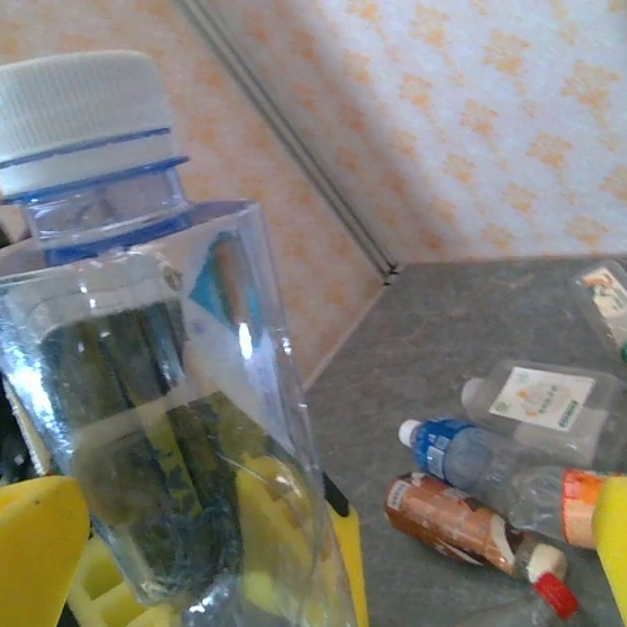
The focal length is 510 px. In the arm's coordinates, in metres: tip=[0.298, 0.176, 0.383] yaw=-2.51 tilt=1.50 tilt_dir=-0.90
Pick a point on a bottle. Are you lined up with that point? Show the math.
Bottle: pixel (575, 414)
Spot straight below the gripper: below the picture
Offset right in the picture ≈ 0.042 m
Offset up in the picture ≈ 0.276 m
Picture right, in the arm's axes = (cos(yaw), sin(yaw)) = (cos(-2.51), sin(-2.51)) = (-0.807, -0.590)
Picture up, in the arm's axes = (-sin(yaw), cos(yaw)) = (0.590, -0.807)
Move = offset right * picture right + offset up * picture up = 0.042 * (-0.807, -0.590) + 0.276 * (0.590, -0.807) = (0.129, -0.248) m
Target = tip + move = (0.298, 0.176) + (0.129, -0.248) = (0.427, -0.072) m
Length of the move = sqrt(0.129^2 + (-0.248)^2) = 0.280 m
Lined up (within 0.02 m)? 0.280 >= 0.02, so no
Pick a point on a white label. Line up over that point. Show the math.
White label: pixel (534, 397)
Spot straight below the gripper: below the picture
Offset right in the picture ≈ 0.018 m
Offset up in the picture ≈ 0.316 m
Picture right, in the arm's axes = (cos(yaw), sin(yaw)) = (cos(-2.51), sin(-2.51)) = (-0.807, -0.590)
Picture up, in the arm's axes = (-sin(yaw), cos(yaw)) = (0.590, -0.807)
Move = offset right * picture right + offset up * picture up = 0.018 * (-0.807, -0.590) + 0.316 * (0.590, -0.807) = (0.172, -0.266) m
Target = tip + move = (0.298, 0.176) + (0.172, -0.266) = (0.470, -0.090) m
Length of the move = sqrt(0.172^2 + (-0.266)^2) = 0.317 m
Lined up already (within 0.02 m)? 0.317 >= 0.02, so no
